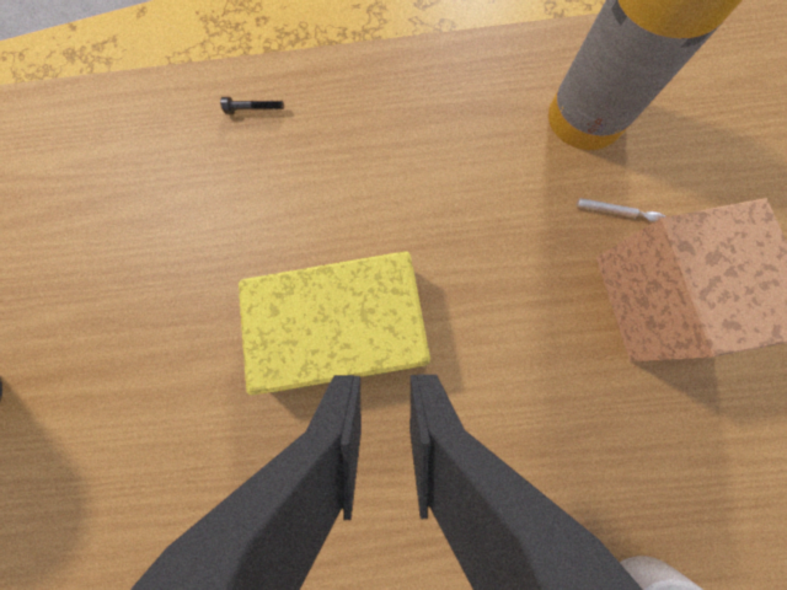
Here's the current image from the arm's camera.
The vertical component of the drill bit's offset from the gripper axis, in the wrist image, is 61 millimetres up.
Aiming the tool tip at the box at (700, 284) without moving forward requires 137 millimetres right and 27 millimetres up.
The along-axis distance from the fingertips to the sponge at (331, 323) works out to 83 millimetres.
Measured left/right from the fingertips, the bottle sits 120 millimetres right.
